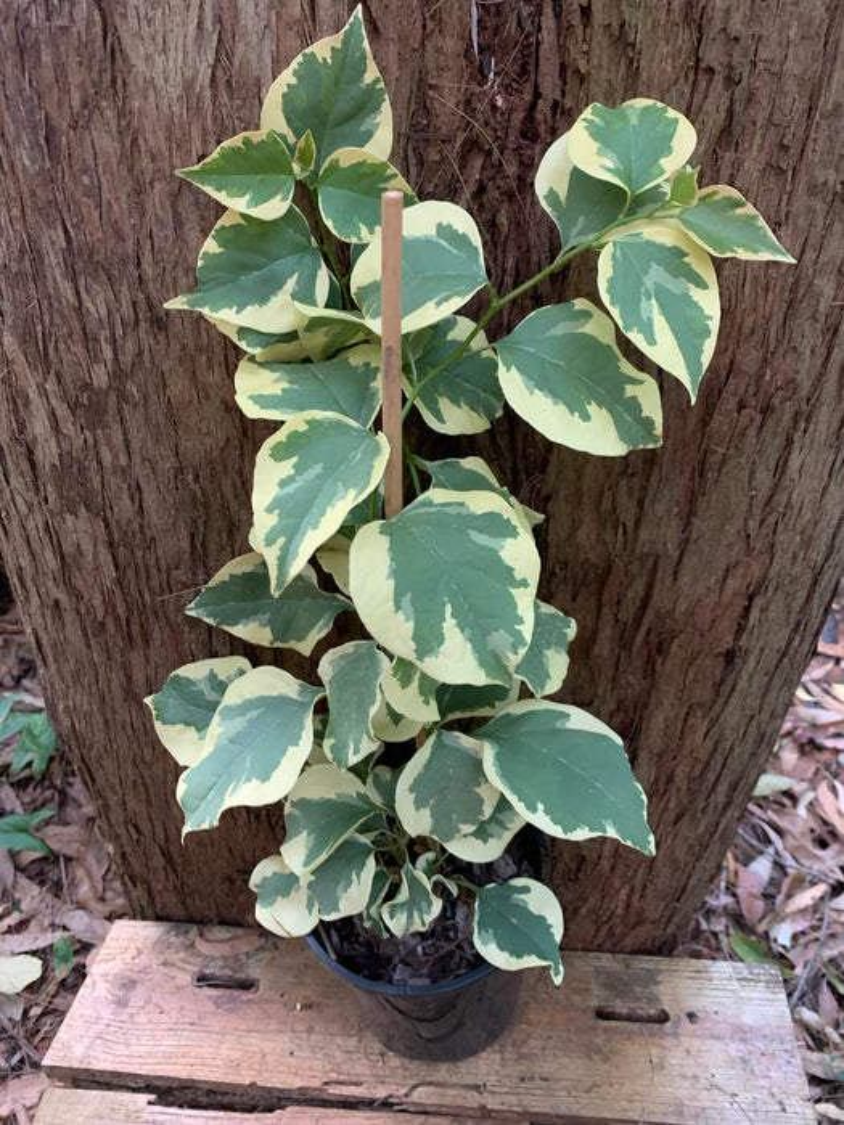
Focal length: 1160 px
Not the length, the width: how wide is the plastic nursery pot @ x=444, y=1000? No need to be exact.
14 cm.
Estimate how far from the lens the variegated leaf @ x=449, y=585 is. No need to be exact.
53 cm.
What would you say the width of the variegated leaf @ x=449, y=585 is? No need to be exact.
8 cm.
Give me the range from the camera to the plastic nursery pot @ x=444, y=1000. No need to be exact.
76 cm.
